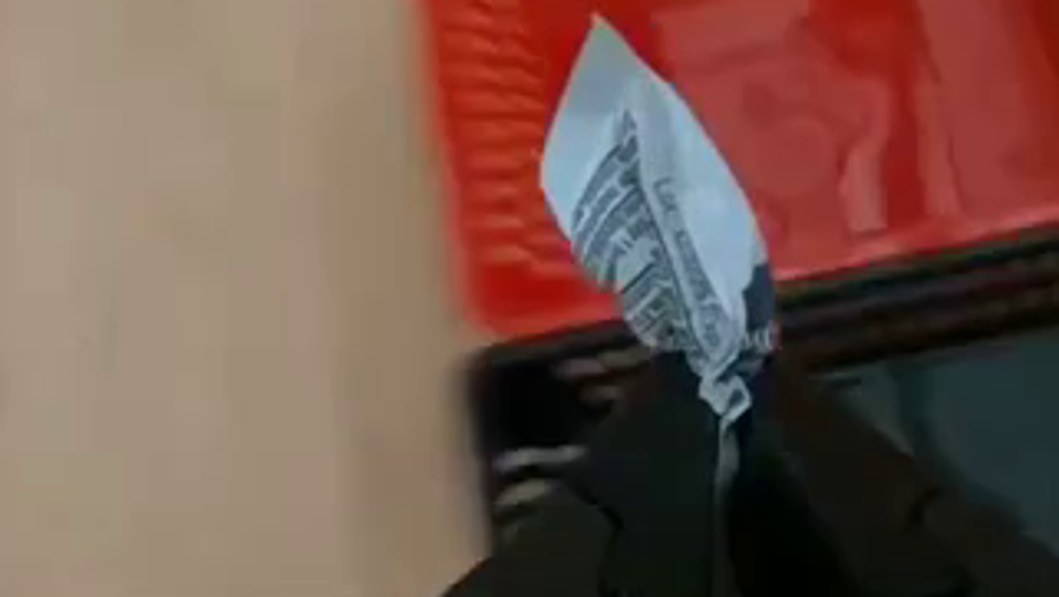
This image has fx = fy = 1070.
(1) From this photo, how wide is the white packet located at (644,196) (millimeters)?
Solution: 17 millimeters.
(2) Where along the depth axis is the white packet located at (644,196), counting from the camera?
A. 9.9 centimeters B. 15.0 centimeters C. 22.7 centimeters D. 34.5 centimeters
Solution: A
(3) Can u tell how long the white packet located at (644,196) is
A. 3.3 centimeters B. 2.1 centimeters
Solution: A
